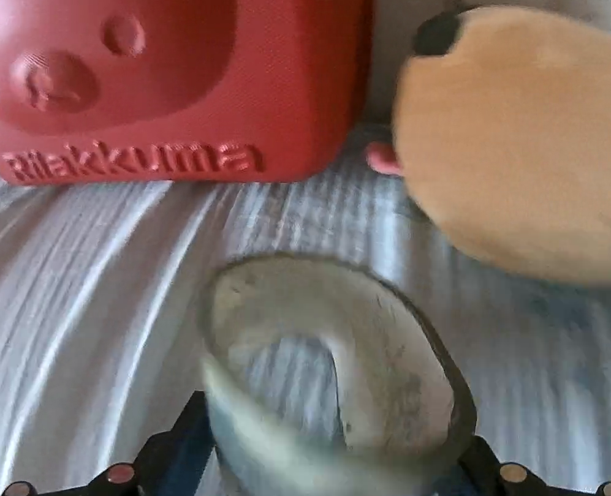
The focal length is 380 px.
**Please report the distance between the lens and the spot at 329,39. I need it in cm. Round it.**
15 centimeters.

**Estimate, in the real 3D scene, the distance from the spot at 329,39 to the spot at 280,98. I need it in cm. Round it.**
4 centimeters.

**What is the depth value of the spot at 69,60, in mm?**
132 millimeters.

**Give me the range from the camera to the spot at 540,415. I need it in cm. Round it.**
13 centimeters.

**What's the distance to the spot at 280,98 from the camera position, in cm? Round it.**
17 centimeters.

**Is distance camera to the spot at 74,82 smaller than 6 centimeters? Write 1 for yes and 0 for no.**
0

